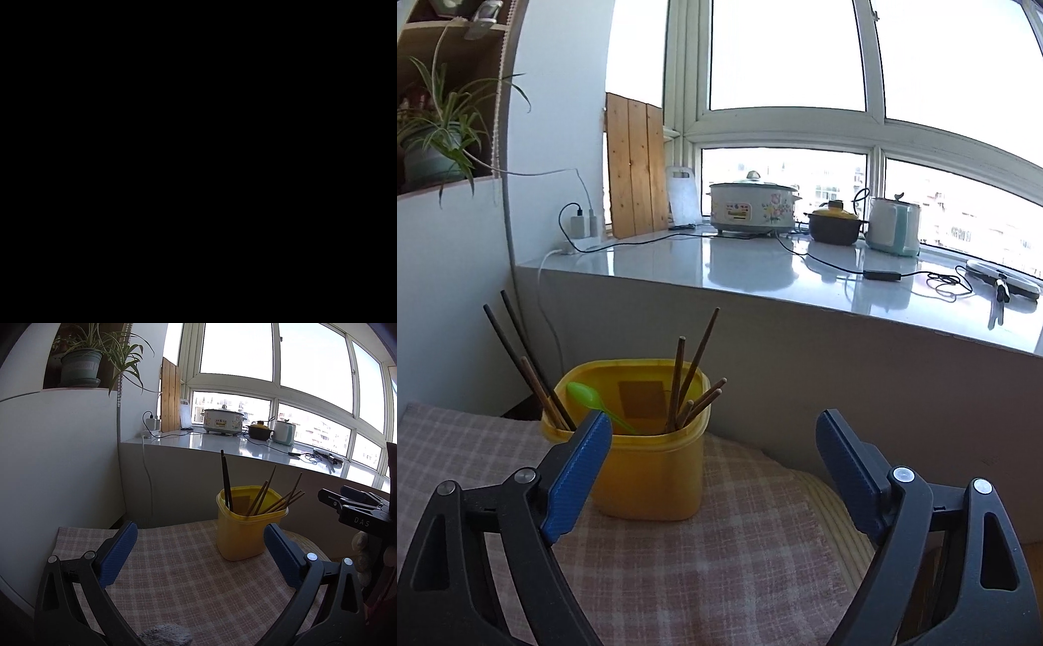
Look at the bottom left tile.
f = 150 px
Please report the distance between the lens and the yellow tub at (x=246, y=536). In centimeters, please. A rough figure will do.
26 centimeters
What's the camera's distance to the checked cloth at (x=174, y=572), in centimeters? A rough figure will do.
27 centimeters
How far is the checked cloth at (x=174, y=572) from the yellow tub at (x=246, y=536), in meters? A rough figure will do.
0.16 meters
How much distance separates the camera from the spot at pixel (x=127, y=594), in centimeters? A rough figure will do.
20 centimeters
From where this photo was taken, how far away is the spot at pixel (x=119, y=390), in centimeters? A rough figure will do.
42 centimeters
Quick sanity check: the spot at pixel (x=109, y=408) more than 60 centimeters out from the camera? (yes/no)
no
